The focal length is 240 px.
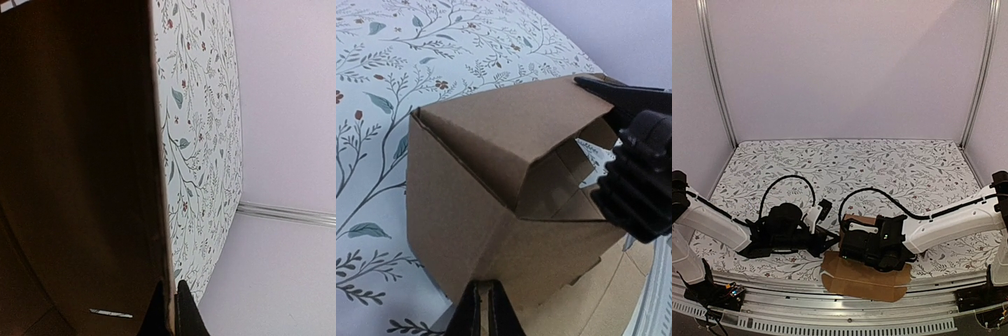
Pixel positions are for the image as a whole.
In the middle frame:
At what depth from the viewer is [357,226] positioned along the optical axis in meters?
0.13

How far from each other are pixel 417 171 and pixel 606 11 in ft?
2.02

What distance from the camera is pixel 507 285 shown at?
0.332 ft

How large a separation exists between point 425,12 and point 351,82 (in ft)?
0.60

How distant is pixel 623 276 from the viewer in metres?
0.22

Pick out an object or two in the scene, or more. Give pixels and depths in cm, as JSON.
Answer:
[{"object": "box", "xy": [473, 205], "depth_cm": 7.8}]

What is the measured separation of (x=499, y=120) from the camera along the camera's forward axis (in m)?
0.08

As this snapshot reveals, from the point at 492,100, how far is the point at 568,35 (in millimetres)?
590

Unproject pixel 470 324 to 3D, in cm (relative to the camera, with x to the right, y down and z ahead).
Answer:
(-0.9, 4.7, 6.3)

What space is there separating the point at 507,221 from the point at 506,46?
332 mm

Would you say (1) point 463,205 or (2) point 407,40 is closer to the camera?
(1) point 463,205

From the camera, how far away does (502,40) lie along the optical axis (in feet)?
1.12

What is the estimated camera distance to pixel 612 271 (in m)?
0.21

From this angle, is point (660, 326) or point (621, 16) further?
point (621, 16)

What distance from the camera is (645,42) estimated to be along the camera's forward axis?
47.2 cm

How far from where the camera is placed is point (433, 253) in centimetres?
11.2

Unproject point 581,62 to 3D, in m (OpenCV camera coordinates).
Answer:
(0.168, -0.223, 0.473)

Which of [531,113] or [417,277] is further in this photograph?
[417,277]
